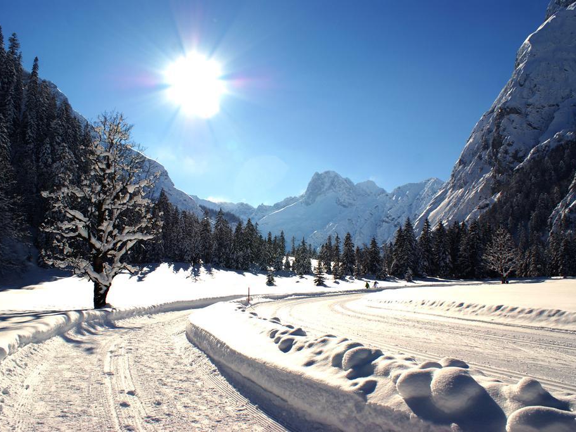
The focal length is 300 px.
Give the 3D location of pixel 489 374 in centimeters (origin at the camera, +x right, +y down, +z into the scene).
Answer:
(411, 323, 624)

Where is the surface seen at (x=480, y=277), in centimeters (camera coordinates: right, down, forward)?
(3977, 1263, 6312)

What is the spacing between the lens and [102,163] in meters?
16.0

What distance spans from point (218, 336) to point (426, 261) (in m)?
66.0

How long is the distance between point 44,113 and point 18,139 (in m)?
7.16

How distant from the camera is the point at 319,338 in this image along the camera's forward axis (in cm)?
618

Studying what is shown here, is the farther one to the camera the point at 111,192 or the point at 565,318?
the point at 111,192

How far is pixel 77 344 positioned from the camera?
8.41 m

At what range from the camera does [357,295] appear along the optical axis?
1324 inches

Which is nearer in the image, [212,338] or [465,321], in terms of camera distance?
[212,338]

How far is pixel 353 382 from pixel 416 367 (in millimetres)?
963

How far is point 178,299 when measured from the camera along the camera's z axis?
23.0 metres

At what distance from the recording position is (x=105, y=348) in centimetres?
811

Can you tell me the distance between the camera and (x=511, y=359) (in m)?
7.42

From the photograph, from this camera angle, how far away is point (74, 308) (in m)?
19.3

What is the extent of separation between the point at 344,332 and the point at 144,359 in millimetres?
6617

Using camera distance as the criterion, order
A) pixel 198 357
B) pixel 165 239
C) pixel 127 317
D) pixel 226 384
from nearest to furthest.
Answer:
1. pixel 226 384
2. pixel 198 357
3. pixel 127 317
4. pixel 165 239

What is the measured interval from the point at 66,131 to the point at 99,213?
5446 centimetres

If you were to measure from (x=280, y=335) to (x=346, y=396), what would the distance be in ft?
10.0

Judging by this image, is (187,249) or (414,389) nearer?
(414,389)

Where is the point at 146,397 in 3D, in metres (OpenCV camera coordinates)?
(-2.33, 2.98, 4.98)

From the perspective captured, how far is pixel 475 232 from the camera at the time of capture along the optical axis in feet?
206

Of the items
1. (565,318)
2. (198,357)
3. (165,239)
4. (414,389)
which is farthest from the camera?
(165,239)
